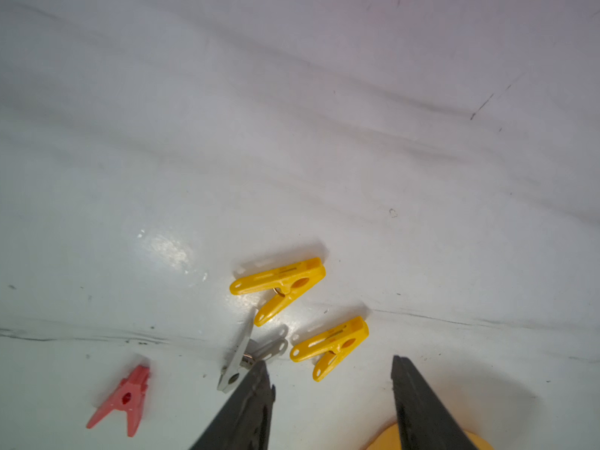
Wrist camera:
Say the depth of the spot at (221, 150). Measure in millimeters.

133 mm.

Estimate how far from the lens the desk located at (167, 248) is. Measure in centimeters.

15.2 cm.

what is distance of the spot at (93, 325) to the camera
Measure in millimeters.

170 mm.

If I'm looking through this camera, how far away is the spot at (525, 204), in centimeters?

15.1 cm.

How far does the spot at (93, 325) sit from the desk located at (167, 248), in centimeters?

7.2 cm.

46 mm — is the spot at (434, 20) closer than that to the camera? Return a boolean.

False

